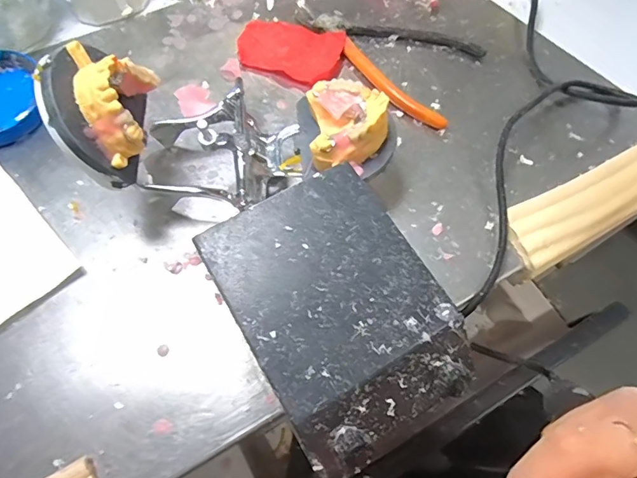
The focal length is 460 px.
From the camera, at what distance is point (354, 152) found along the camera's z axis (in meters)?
0.26

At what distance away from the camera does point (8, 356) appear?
0.26 m

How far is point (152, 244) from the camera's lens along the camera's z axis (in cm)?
29.1

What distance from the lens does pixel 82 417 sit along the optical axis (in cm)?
24.8

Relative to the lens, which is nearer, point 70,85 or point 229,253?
point 229,253

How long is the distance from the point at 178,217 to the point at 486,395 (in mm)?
259

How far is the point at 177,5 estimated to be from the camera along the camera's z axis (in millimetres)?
381

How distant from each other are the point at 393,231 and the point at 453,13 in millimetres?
271

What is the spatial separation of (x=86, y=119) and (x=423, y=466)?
0.40 metres

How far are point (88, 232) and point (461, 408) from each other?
29.0cm

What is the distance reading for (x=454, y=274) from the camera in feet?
0.96

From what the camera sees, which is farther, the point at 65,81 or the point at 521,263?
the point at 521,263

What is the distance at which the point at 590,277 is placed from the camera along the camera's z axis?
3.567 ft

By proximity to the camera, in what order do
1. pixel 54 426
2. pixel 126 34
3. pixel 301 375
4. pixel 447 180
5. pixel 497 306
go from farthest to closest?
pixel 497 306 > pixel 126 34 > pixel 447 180 > pixel 54 426 > pixel 301 375

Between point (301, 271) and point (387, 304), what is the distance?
0.04 metres

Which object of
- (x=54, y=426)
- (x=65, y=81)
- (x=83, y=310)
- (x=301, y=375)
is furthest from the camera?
(x=83, y=310)

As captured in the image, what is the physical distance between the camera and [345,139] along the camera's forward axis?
0.852ft

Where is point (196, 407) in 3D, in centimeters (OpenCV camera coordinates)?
(-6.7, 9.3, 25.2)

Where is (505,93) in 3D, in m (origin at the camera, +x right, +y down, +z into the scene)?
(0.146, -0.114, 0.359)

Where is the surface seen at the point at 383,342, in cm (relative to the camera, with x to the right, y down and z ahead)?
(2.6, 4.2, 18.7)

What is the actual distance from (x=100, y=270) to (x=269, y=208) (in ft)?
0.45

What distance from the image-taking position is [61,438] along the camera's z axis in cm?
24.3

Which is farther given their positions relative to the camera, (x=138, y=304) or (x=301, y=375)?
(x=138, y=304)
